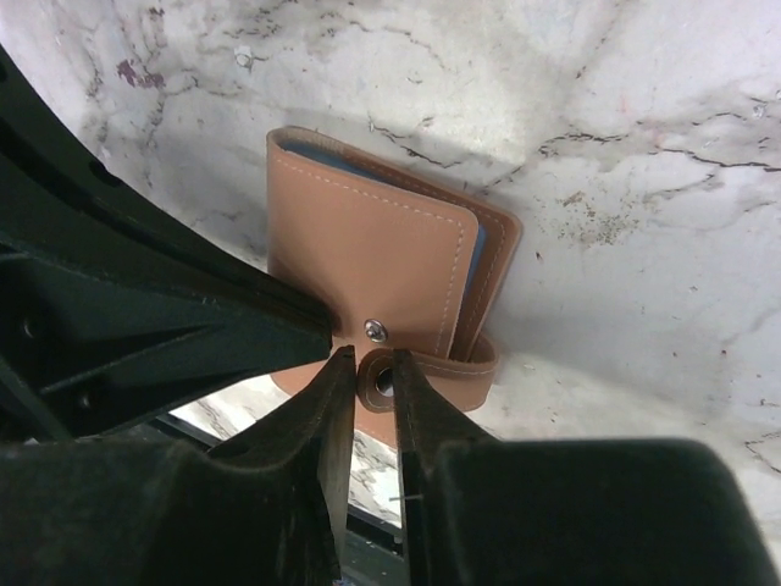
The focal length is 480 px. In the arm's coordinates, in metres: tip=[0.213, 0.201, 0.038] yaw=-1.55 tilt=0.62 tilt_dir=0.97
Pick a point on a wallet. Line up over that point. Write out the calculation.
Wallet: pixel (405, 256)
Spot straight below the gripper: (376, 357)
Gap right in the picture: about 0.008 m
Gap up in the picture: about 0.035 m
Picture right, in the arm's axes = (cos(yaw), sin(yaw)) = (cos(-1.55), sin(-1.55)) = (0.021, -1.000)
Picture up, in the arm's axes = (-sin(yaw), cos(yaw)) = (1.000, 0.021)
Move = gap right * picture right + gap up * picture up = 0.008 * (0.021, -1.000) + 0.035 * (1.000, 0.021) = (0.035, -0.007) m
New position = tip + move = (0.213, 0.201) + (0.035, -0.007) = (0.248, 0.194) m
Distance to move = sqrt(0.035^2 + (-0.007)^2) = 0.036 m
Lined up before the move (within 0.02 m)? 0.036 >= 0.02, so no
